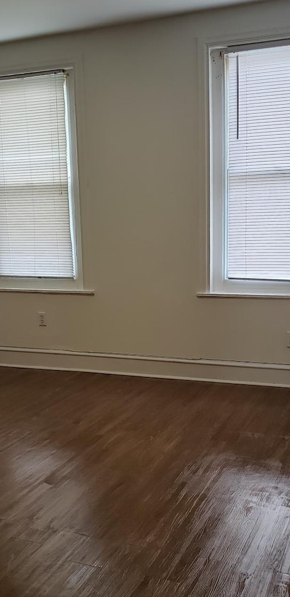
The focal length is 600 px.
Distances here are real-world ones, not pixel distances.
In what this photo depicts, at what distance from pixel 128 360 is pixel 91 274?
0.78m

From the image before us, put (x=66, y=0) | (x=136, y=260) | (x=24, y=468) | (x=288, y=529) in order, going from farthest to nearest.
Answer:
(x=136, y=260)
(x=66, y=0)
(x=24, y=468)
(x=288, y=529)

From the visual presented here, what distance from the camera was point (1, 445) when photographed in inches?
140

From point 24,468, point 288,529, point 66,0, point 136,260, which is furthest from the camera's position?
point 136,260

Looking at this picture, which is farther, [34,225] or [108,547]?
[34,225]

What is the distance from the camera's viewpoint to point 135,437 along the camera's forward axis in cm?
361

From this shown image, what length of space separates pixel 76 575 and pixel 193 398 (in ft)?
7.21

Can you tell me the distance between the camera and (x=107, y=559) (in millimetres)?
2308

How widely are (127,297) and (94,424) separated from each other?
1375 millimetres

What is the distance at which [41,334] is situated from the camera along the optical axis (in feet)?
17.5

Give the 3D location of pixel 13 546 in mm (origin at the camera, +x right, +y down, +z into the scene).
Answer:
(-539, 1019, 2422)

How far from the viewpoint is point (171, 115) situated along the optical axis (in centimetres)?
464

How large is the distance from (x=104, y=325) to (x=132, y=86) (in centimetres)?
192

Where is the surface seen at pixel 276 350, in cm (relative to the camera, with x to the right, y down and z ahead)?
(99, 39, 453)

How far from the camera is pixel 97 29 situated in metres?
4.75

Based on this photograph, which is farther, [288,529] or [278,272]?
[278,272]

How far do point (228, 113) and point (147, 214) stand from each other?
0.96 m

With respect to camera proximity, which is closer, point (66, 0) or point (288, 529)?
point (288, 529)

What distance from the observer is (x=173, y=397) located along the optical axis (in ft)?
14.3

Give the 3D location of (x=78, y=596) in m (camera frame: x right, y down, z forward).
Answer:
(-0.24, 1.06, 2.10)

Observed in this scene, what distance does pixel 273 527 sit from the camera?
2.53 m

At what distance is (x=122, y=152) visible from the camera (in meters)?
4.82

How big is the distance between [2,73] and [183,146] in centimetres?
175
